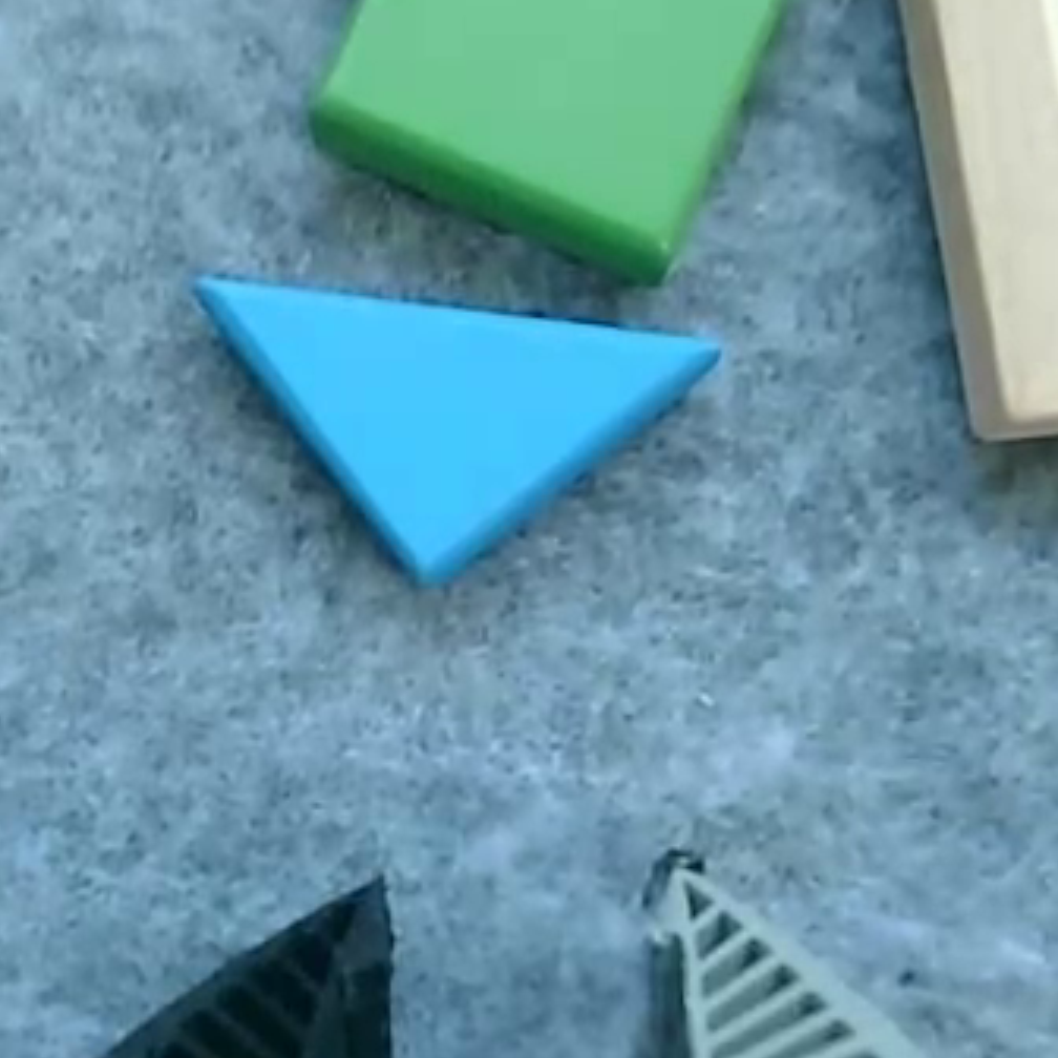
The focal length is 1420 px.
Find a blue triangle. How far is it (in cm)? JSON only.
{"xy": [451, 410], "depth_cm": 12.2}
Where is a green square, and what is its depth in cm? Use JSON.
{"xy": [552, 89], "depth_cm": 12.2}
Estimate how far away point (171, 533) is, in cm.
12.9
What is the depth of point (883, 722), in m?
0.128
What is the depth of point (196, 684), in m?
0.128
